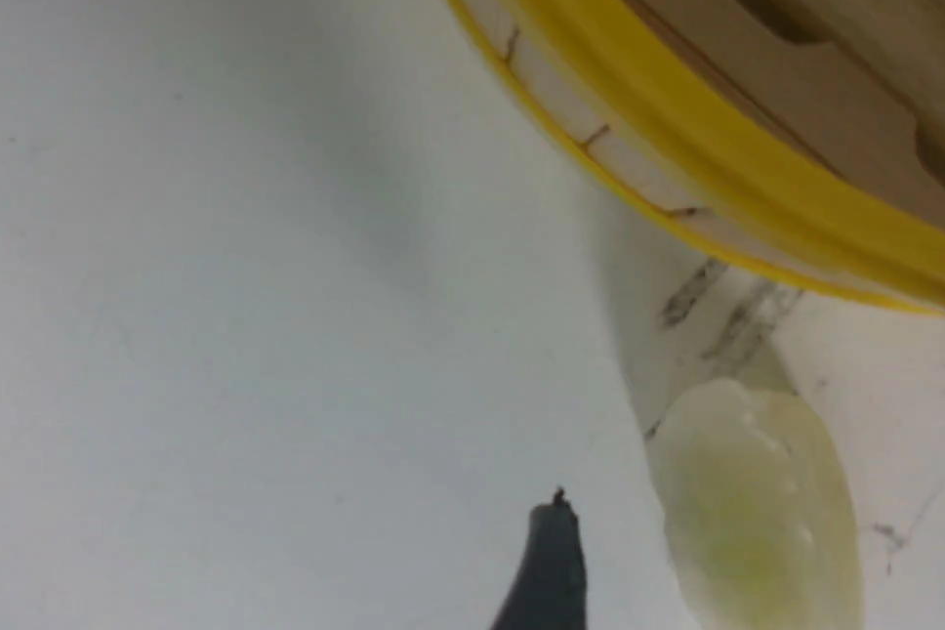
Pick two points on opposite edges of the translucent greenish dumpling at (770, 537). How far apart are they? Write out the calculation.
Physical span: about 3.3 cm
Opposite edges: (672, 560), (853, 518)
Apparent span = sqrt((853 - 672)^2 + (560 - 518)^2) = 186 px
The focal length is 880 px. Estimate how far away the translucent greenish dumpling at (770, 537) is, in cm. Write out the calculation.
Depth = focal length * physical span / apparent span = 880 * 3.3 / 186 = 15.6 cm
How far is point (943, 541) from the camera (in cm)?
16.9
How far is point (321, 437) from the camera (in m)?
0.168
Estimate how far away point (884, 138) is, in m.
0.133
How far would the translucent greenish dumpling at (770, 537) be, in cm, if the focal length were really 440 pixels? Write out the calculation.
Depth = focal length * physical span / apparent span = 440 * 3.3 / 186 = 7.8 cm
